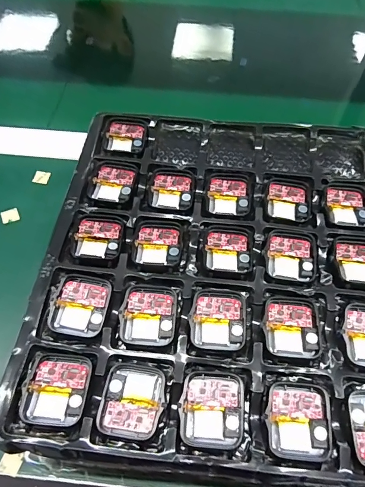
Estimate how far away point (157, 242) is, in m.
0.267
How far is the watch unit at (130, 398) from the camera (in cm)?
21.6
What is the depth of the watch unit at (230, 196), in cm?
29.4
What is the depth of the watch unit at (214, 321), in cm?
24.0
